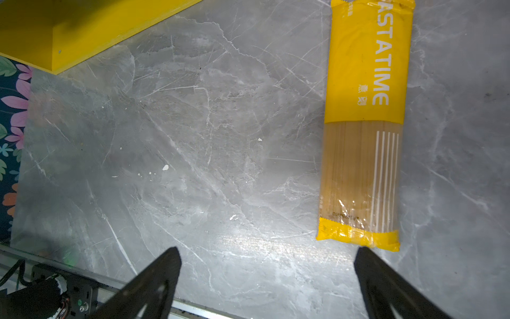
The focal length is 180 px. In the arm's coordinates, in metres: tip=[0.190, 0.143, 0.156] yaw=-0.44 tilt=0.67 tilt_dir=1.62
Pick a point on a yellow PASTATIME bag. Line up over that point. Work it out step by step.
Yellow PASTATIME bag: pixel (372, 25)
Going straight down, the gripper lands at: (304, 208)
Error right in the image ≈ 0.084 m
Error up in the image ≈ 0.195 m
Image right, in the arm's axes = (cos(yaw), sin(yaw)) = (cos(-0.44), sin(-0.44)) = (0.905, -0.426)
Image up, in the arm's axes = (-sin(yaw), cos(yaw)) = (0.426, 0.905)
Move = error right × image right + error up × image up = 0.084 × (0.905, -0.426) + 0.195 × (0.426, 0.905) = (0.159, 0.141) m
Goal = tip + move = (0.190, 0.143) + (0.159, 0.141) = (0.349, 0.284) m
Distance to move = √(0.159² + 0.141²) = 0.213 m
Already lined up (within 0.02 m)? 0.213 ≥ 0.02, so no
